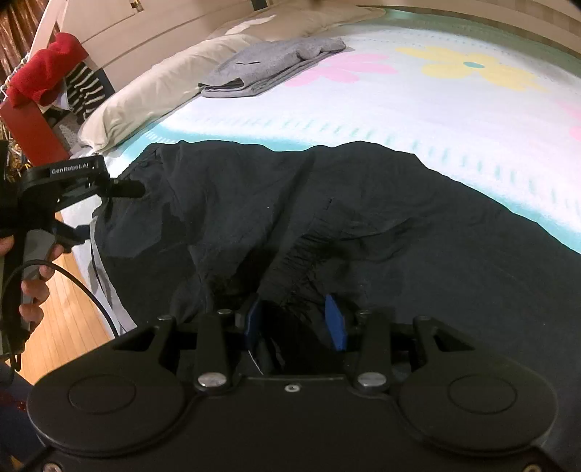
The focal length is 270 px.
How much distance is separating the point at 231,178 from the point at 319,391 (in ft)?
0.745

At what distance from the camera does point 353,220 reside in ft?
0.591

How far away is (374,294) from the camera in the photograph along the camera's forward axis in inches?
5.76

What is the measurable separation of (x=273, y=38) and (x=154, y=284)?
76.9 centimetres

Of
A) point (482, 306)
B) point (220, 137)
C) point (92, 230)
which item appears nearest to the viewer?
point (482, 306)

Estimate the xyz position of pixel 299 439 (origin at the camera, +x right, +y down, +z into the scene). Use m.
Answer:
(0.000, 0.038, 0.042)

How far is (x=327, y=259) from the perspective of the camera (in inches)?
6.50

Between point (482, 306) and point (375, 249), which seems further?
point (375, 249)

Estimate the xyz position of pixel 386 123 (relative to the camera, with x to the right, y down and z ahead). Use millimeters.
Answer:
(107, -139, 289)

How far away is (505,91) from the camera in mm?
307

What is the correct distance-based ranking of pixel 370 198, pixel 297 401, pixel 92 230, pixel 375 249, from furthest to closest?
pixel 92 230
pixel 370 198
pixel 375 249
pixel 297 401

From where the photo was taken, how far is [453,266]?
0.144m

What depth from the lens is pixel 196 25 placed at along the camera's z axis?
0.676 m

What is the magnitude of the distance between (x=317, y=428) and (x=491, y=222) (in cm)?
17.8

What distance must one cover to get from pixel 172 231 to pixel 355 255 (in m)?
0.139

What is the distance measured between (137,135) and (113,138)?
5.3 centimetres

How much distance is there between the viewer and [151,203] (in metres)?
0.244

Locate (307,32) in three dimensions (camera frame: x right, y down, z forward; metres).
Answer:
(0.034, -0.652, 0.665)

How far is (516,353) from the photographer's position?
101mm

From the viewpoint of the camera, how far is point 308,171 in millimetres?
243

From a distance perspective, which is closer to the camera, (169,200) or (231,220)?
(231,220)

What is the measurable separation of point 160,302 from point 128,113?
46.3 cm

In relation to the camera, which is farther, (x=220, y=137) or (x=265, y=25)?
(x=265, y=25)
